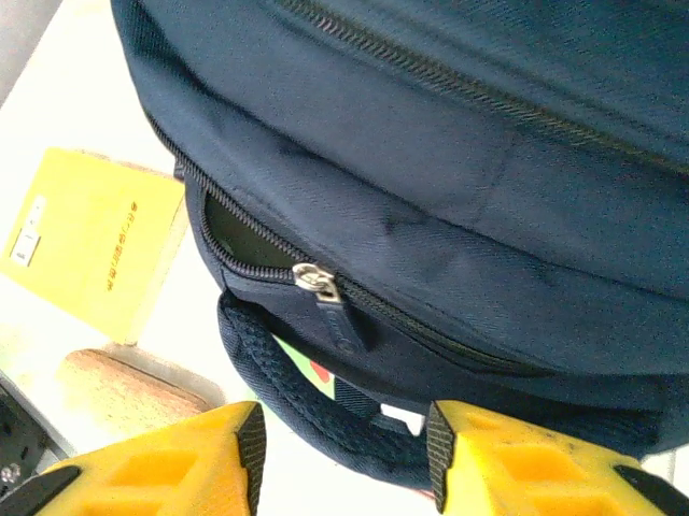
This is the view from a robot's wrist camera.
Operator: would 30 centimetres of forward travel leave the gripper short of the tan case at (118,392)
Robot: no
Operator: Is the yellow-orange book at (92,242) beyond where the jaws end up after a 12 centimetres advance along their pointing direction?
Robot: yes
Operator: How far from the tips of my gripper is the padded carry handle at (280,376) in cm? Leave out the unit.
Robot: 5.0
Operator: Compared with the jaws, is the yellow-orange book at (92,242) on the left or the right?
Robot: left
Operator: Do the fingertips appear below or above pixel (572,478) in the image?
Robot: above
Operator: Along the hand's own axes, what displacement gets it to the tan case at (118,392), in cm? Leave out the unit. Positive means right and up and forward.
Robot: -16.3, -14.4, 16.4
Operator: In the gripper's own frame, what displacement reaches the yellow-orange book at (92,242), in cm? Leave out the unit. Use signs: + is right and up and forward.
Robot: -23.0, -7.8, 28.6
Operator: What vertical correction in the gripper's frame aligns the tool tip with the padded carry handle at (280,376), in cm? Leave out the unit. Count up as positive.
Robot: -2.2
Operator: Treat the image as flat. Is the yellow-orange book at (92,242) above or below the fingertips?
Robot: above
